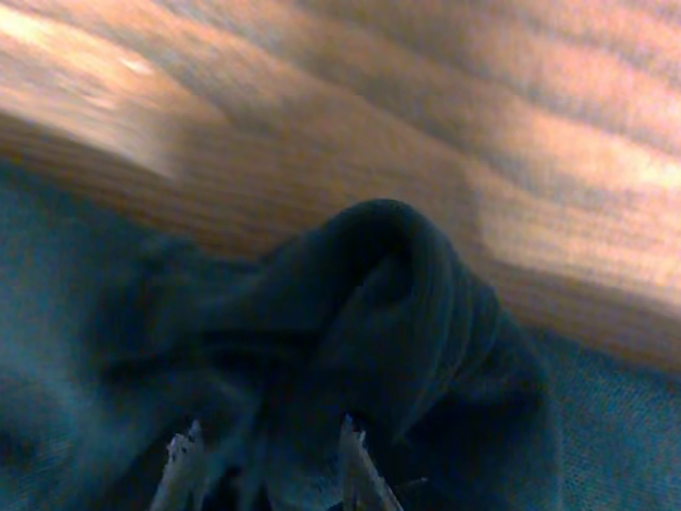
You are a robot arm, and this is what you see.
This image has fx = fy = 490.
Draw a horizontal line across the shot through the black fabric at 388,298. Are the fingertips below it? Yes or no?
yes
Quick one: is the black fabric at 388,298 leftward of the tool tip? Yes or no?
no
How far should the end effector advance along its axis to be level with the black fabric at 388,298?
about 2.8 cm
